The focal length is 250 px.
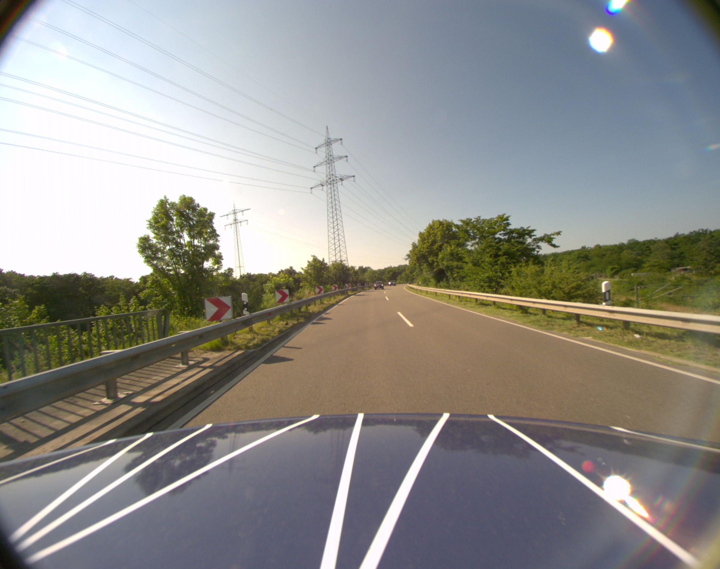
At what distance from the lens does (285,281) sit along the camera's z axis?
821 inches

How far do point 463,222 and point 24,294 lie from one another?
10379 cm

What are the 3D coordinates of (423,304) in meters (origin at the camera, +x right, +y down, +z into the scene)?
(3.90, 1.09, 15.94)

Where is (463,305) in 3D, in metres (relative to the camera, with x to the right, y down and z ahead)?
(5.53, 1.00, 13.72)

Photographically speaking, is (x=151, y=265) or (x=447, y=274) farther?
(x=447, y=274)

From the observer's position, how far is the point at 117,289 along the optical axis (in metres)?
78.4

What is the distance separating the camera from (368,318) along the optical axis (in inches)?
447

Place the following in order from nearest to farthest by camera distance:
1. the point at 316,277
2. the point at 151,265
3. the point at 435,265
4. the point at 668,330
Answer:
the point at 668,330, the point at 151,265, the point at 316,277, the point at 435,265

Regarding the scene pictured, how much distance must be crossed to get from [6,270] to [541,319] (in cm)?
11877

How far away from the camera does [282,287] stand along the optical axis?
1948 cm

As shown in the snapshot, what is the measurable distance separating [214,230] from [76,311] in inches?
3841

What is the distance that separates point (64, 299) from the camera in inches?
2654

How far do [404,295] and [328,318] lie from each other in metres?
14.0

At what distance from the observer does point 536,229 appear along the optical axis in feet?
70.1

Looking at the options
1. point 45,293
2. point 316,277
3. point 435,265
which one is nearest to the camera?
point 316,277

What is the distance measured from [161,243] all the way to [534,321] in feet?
57.2

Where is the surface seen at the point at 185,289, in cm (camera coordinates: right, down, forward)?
(-879, 13, 1266)

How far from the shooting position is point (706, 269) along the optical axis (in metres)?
64.2

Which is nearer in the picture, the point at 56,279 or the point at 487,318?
the point at 487,318

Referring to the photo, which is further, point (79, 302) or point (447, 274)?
point (79, 302)

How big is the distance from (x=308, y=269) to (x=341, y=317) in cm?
1861

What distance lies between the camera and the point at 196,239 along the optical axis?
13.6 meters

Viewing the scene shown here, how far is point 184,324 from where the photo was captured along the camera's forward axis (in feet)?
29.9
